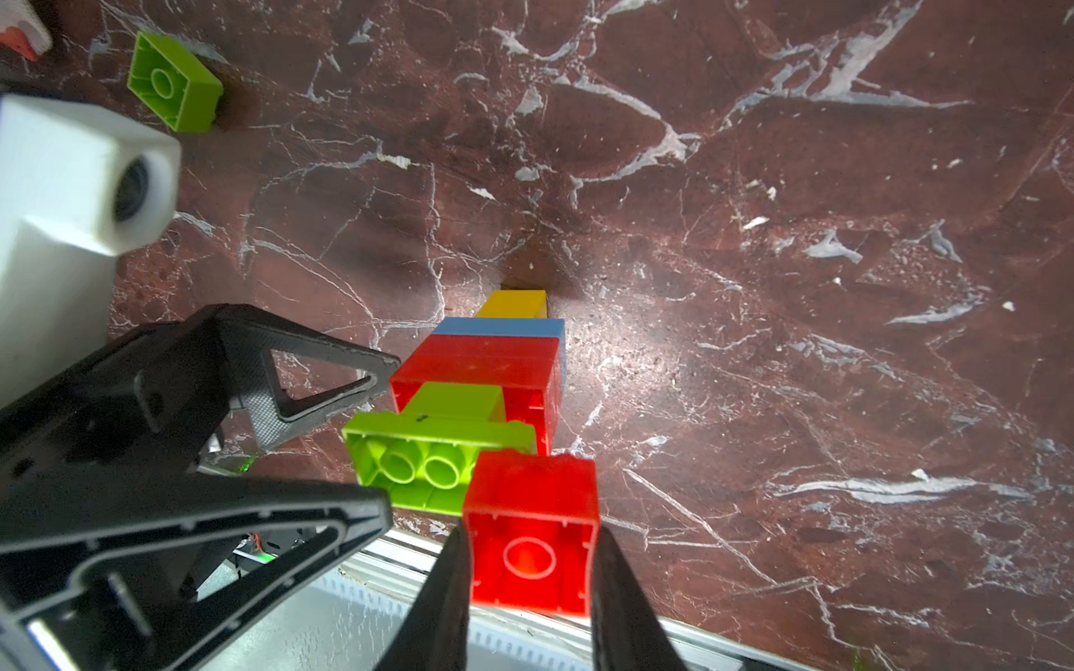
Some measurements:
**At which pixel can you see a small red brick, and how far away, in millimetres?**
(532, 511), 87 millimetres

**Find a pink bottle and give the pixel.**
I can't answer that: there isn't a pink bottle in the photo.

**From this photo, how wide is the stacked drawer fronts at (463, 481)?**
I'd need a view that shows the stacked drawer fronts, and this one doesn't.

